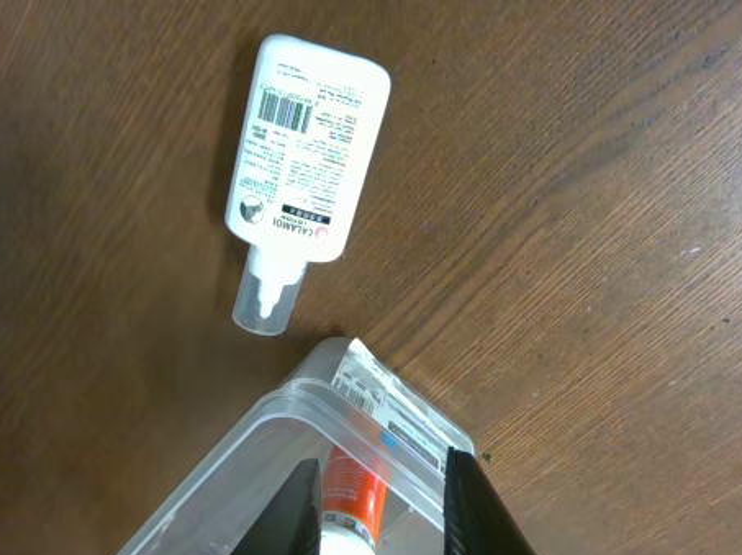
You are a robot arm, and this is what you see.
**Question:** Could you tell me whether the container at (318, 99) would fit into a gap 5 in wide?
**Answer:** Yes.

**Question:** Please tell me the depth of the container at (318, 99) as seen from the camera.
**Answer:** 23.5 cm.

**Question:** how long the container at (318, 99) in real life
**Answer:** 14.3 cm.

